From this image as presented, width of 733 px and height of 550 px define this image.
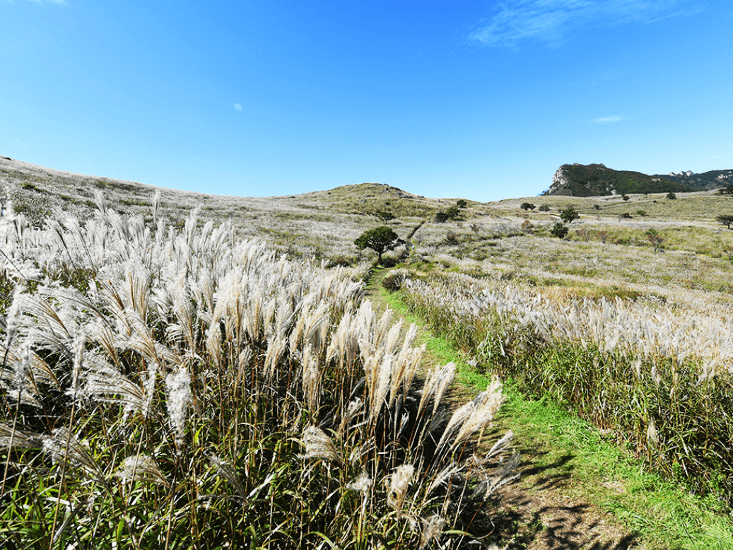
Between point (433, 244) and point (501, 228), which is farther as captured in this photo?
point (501, 228)

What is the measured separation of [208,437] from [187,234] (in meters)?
3.14

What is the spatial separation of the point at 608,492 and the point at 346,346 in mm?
3364

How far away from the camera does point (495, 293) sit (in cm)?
791

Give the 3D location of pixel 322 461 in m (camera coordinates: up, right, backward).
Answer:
(-1.31, -0.30, -2.14)

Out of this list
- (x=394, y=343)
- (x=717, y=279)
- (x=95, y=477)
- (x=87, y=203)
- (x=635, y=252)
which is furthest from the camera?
(x=635, y=252)

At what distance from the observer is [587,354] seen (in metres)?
4.50

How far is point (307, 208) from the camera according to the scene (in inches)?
2703

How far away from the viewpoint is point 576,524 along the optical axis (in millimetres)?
2868

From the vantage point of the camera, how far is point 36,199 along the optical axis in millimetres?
24381

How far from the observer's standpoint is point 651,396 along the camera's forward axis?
3459mm

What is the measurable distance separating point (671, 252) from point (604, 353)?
43.8 meters

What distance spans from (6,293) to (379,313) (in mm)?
9314

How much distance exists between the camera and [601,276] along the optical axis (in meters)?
21.9

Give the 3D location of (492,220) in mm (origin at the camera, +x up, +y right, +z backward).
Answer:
(11958, 27598, -65595)

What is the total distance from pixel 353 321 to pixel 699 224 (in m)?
78.9

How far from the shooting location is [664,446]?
10.7 ft

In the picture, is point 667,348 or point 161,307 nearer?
point 161,307

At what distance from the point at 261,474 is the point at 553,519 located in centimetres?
285

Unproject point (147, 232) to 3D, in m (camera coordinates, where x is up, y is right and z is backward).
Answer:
(0.71, -3.63, -5.17)

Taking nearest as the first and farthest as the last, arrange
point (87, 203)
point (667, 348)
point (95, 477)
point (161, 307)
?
point (95, 477) → point (161, 307) → point (667, 348) → point (87, 203)

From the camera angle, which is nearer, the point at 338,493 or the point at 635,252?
the point at 338,493

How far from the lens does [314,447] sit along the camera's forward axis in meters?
1.58
